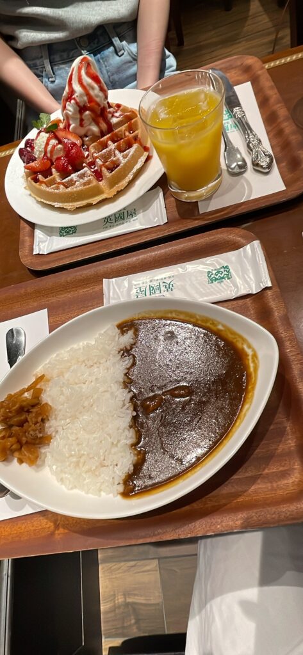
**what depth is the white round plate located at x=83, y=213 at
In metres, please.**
0.664 meters

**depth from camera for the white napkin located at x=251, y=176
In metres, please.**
0.609 meters

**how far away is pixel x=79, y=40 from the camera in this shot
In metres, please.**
0.885 meters

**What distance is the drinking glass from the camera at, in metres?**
0.549 meters

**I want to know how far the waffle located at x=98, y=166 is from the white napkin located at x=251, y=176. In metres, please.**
0.205 meters

